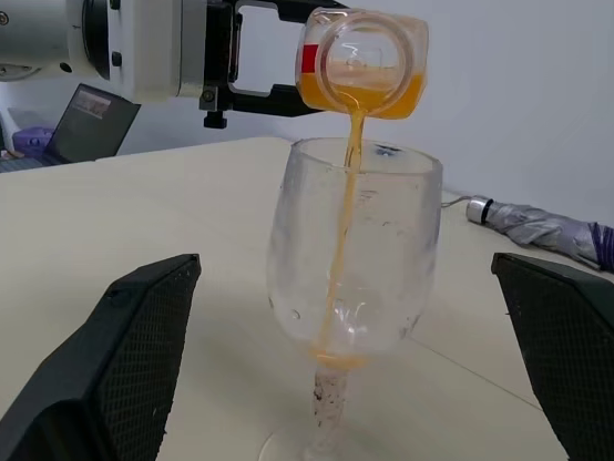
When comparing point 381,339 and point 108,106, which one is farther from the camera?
point 108,106

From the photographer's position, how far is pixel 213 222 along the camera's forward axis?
506 millimetres

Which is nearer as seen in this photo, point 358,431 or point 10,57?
point 10,57

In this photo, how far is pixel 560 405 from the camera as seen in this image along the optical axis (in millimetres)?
78

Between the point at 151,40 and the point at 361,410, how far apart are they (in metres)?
0.24

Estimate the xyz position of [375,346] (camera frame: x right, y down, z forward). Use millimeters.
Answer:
(27, 47, 177)

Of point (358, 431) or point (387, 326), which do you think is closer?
point (387, 326)

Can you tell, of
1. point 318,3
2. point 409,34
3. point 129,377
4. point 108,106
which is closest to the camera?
point 129,377

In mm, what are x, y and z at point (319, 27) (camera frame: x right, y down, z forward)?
(5, -83, 177)

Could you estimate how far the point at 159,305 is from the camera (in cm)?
7.8

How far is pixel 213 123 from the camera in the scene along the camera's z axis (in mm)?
237

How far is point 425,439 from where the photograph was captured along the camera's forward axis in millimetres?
260

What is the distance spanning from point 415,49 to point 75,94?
1.03 meters

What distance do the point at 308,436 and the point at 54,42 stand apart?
0.24 m

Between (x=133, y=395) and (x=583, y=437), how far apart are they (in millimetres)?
72

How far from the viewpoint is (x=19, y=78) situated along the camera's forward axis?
21.5 centimetres

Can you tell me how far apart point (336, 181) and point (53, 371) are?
10.9 centimetres

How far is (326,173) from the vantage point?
15.3cm

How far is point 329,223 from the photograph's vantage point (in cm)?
15.9

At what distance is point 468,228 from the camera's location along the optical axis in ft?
1.85

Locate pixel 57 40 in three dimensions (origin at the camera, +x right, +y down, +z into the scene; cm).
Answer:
(-11.5, -8.8, 19.8)

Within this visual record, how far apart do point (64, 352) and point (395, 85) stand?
0.479 ft

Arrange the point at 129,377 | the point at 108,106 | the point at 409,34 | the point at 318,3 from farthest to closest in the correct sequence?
the point at 108,106
the point at 318,3
the point at 409,34
the point at 129,377
